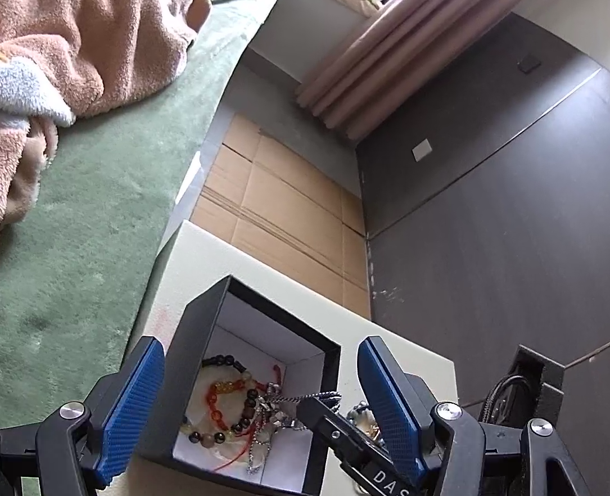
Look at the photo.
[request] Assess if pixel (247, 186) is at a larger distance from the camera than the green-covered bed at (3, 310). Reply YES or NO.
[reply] YES
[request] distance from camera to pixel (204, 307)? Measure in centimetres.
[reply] 20.8 centimetres
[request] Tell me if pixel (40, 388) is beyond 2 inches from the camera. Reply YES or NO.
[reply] YES
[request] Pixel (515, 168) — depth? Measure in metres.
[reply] 0.944 metres
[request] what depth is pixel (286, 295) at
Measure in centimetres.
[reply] 32.4 centimetres
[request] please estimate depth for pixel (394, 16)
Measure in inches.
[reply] 46.8 inches
